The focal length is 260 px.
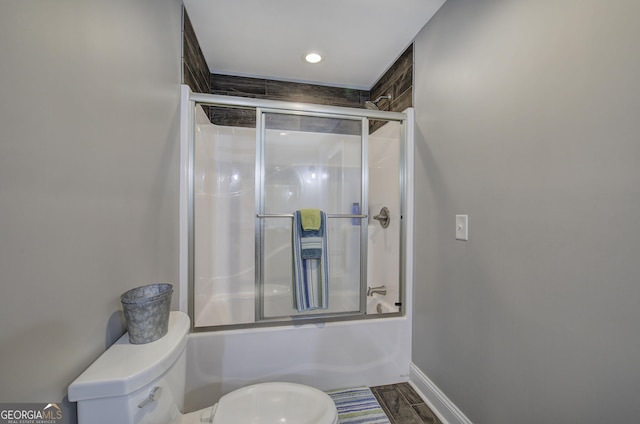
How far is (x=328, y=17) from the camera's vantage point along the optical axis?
1647mm

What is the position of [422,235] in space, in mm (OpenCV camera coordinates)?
(670, 154, 1719)

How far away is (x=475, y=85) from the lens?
1.30 m

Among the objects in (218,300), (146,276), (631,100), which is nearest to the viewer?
(631,100)

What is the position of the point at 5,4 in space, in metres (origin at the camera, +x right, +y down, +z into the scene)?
(-0.64, -0.42, 0.54)

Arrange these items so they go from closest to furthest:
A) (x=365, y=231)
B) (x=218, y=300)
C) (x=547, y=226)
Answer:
(x=547, y=226)
(x=365, y=231)
(x=218, y=300)

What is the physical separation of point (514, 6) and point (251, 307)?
229cm

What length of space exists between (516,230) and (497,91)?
62 cm

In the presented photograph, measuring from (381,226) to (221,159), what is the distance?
1.48 metres

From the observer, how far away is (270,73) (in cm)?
232

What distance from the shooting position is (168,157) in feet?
4.51

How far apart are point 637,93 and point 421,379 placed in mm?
1705

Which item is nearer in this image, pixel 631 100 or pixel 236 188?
pixel 631 100

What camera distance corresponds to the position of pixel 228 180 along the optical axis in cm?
228

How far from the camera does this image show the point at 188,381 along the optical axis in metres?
1.54

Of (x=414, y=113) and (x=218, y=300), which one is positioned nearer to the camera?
(x=414, y=113)

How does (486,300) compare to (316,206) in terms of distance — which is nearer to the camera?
(486,300)

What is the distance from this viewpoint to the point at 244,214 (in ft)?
7.62

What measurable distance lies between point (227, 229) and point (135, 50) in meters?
1.50

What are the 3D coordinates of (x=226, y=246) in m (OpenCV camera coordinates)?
(-0.82, 0.30, 2.30)

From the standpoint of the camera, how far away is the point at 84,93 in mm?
759

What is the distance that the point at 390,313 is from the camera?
1.83 meters

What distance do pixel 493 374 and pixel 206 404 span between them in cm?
155
